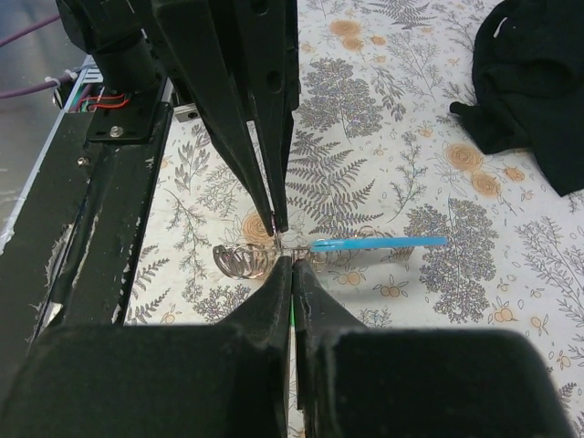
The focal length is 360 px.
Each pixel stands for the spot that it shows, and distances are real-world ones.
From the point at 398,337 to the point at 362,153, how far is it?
378 mm

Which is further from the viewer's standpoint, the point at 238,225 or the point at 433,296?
the point at 238,225

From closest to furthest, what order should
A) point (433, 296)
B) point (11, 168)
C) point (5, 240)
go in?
1. point (433, 296)
2. point (5, 240)
3. point (11, 168)

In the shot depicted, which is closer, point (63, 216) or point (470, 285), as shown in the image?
point (470, 285)

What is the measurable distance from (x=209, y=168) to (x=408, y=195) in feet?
0.69

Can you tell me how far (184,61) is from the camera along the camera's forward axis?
149 millimetres

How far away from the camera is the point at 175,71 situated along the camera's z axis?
0.17 metres

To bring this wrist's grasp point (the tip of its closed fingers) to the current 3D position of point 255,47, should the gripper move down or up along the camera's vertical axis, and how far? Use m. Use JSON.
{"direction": "up", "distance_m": 0.093}

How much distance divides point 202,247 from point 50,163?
0.20 m

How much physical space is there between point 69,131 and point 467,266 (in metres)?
0.45

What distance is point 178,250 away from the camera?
0.33 meters

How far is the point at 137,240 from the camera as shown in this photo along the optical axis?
13.25 inches

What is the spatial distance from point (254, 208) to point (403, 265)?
15.2cm

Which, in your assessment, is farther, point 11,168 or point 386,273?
point 11,168

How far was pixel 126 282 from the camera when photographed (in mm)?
314

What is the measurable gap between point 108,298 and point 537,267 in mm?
383

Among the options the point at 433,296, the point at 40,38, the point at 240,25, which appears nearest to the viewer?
the point at 240,25

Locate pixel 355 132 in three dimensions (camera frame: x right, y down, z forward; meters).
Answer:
(0.069, -0.104, 0.412)

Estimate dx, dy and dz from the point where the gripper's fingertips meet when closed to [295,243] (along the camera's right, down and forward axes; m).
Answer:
(0.001, 0.000, 0.187)

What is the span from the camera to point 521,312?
301 mm

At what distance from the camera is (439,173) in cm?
38.0

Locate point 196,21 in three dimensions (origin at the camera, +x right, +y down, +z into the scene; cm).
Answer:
(-3.9, -7.9, 13.9)

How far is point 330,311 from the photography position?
0.09 meters

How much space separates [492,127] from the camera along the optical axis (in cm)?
39.5

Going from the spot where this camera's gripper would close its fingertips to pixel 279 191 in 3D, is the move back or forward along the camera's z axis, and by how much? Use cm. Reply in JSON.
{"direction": "forward", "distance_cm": 3.9}

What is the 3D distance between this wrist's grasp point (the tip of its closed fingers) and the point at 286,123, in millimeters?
109

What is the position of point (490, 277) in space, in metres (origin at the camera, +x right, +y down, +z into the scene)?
(0.175, 0.049, 0.318)
